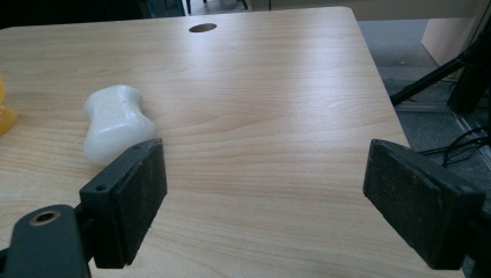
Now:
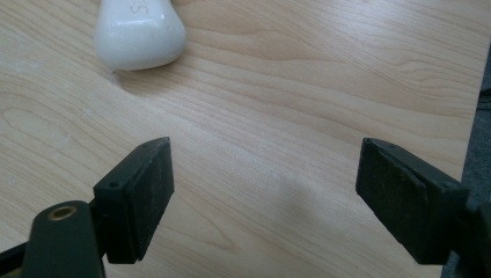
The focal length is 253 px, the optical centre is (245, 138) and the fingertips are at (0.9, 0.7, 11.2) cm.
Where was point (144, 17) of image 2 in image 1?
[121, 121]
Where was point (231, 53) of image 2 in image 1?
[194, 136]
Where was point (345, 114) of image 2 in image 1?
[298, 145]
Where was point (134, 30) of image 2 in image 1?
[115, 131]
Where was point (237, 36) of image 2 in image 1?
[197, 125]
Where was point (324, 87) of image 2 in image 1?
[274, 134]
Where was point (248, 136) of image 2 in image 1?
[221, 183]
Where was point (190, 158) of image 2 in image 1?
[173, 215]
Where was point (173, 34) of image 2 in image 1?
[144, 126]
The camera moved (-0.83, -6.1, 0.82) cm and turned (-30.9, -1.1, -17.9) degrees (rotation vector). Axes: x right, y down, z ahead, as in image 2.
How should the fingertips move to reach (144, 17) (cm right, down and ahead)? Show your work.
Match in image 1: (121, 121)
Lens distortion: small
Without the rotation = (121, 121) rotated by (30.9, 1.1, 17.9) degrees = (134, -86)
Disparity in y = -86 - 17 = -103 px
Pixels from centre = -86 - 138 = -224 px
Depth = (focal length * move down - pixels from centre * move ahead) / disparity = (253 * (-6.1) - (-224) * 0.82) / (-103) = (-1543.3 - (-183.68)) / (-103) = -1359.62 / (-103) = 13.2 cm
Right of the camera = (x - centre x) * depth / focal length = (144 - 245) * 13.2 / 253 = -5.3 cm
Down from the camera = (y - centre y) * depth / focal length = (17 - 138) * 13.2 / 253 = -6.3 cm
Offset = (right, down, depth) - fingertips = (-5.3, -6.3, 13.2) - (0.9, 0.7, 11.2) = (-6.2, -7.0, 2.0) cm
Between the fingers? no
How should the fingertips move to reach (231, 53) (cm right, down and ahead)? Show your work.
Match in image 1: (194, 136)
Lens distortion: small
Without the rotation = (194, 136) rotated by (30.9, 1.1, 17.9) degrees = (218, -33)
Disparity in y = -33 - 53 = -86 px
Pixels from centre = -33 - 138 = -171 px
Depth = (focal length * move down - pixels from centre * move ahead) / disparity = (253 * (-6.1) - (-171) * 0.82) / (-86) = (-1543.3 - (-140.22)) / (-86) = -1403.08 / (-86) = 16.3 cm
Right of the camera = (x - centre x) * depth / focal length = (231 - 245) * 16.3 / 253 = -0.9 cm
Down from the camera = (y - centre y) * depth / focal length = (53 - 138) * 16.3 / 253 = -5.5 cm
Offset = (right, down, depth) - fingertips = (-0.9, -5.5, 16.3) - (0.9, 0.7, 11.2) = (-1.8, -6.2, 5.1) cm
Between the fingers? no
